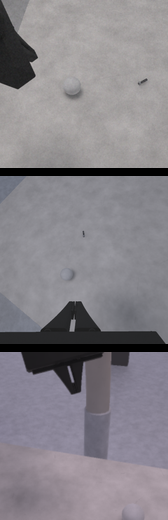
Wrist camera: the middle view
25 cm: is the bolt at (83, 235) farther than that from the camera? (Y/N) Y
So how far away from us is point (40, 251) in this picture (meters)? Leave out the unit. 0.460
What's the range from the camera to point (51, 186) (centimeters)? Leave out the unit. 57.8
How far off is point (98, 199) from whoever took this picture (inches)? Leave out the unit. 19.7
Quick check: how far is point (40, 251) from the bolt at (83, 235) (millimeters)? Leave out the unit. 186
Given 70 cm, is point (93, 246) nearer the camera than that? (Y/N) Y
